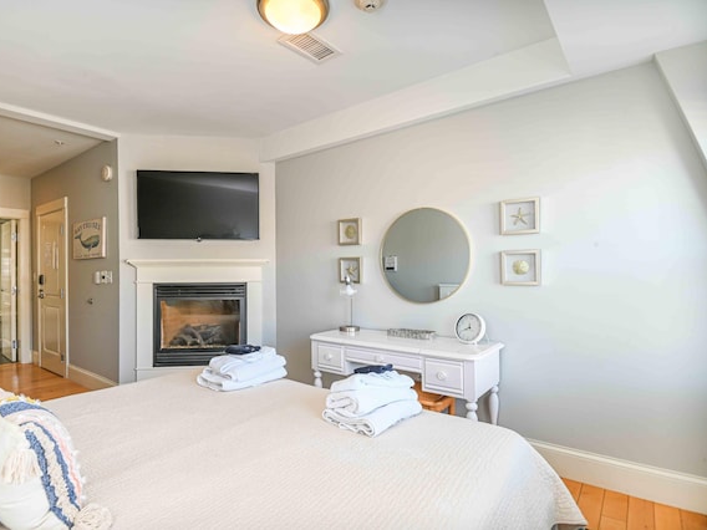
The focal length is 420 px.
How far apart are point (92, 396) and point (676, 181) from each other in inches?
118

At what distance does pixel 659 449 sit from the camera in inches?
85.6

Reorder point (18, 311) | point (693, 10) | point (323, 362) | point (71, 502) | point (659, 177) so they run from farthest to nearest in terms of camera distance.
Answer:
point (18, 311), point (323, 362), point (659, 177), point (693, 10), point (71, 502)

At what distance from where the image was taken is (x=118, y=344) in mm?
3780

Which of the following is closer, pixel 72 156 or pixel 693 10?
pixel 693 10

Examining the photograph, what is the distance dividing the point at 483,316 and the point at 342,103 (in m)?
1.87

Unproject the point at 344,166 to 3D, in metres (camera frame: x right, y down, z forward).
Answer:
(-0.08, -0.81, 3.42)

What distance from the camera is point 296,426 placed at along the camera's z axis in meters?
1.50

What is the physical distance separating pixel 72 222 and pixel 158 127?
1.76 metres

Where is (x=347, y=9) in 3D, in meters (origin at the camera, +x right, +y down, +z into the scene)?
(-0.03, -1.24, 2.01)

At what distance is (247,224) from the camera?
3.83 m

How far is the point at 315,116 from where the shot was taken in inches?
134

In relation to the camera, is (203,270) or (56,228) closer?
(203,270)

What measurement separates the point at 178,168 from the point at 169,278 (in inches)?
40.7

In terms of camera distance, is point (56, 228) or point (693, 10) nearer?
point (693, 10)

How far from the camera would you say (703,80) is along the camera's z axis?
199 cm

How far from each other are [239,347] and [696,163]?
2.46 metres

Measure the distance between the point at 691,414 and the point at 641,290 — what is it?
2.09 feet

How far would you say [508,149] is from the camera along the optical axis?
103 inches

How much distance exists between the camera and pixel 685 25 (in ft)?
6.20

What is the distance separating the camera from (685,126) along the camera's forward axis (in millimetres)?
2097

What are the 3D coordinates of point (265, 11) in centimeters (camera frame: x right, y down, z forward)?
(-41, -119, 193)

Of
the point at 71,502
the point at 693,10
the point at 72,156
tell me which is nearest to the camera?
the point at 71,502
